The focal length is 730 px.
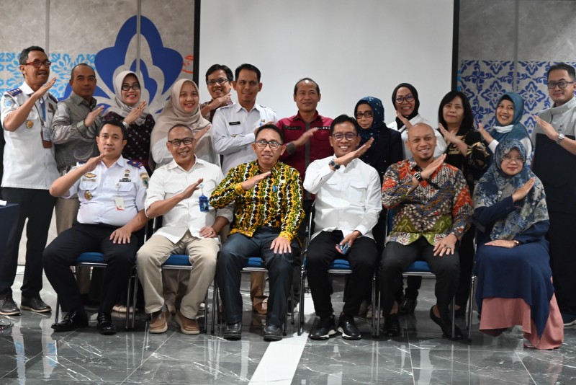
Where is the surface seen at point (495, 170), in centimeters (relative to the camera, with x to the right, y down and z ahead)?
(130, -14, 457)

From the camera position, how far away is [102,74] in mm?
6750

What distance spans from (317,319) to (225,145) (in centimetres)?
135

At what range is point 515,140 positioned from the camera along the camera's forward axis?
4473 mm

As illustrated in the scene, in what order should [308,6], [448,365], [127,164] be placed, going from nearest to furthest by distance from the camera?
1. [448,365]
2. [127,164]
3. [308,6]

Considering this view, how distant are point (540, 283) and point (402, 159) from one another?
4.16 feet

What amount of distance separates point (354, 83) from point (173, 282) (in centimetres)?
234

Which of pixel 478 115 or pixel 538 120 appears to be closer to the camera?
pixel 538 120

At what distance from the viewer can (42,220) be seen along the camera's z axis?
501 cm

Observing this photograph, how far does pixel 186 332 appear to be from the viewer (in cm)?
450

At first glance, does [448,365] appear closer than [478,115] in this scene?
Yes

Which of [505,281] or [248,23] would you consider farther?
[248,23]

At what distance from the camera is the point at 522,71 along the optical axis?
259 inches

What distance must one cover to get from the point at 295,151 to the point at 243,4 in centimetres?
178

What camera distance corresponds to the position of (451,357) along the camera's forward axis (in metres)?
4.09

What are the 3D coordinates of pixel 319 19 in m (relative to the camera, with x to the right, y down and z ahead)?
(0.27, -1.46, 6.18)

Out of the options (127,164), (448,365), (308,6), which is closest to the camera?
(448,365)

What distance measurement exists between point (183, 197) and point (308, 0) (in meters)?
2.47

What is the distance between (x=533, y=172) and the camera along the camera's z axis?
5031 millimetres

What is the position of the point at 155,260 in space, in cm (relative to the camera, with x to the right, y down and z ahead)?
(-82, 42, 448)

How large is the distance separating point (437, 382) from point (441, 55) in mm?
3272

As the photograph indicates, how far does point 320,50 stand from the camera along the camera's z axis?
6180 mm

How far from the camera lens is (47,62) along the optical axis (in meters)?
4.98
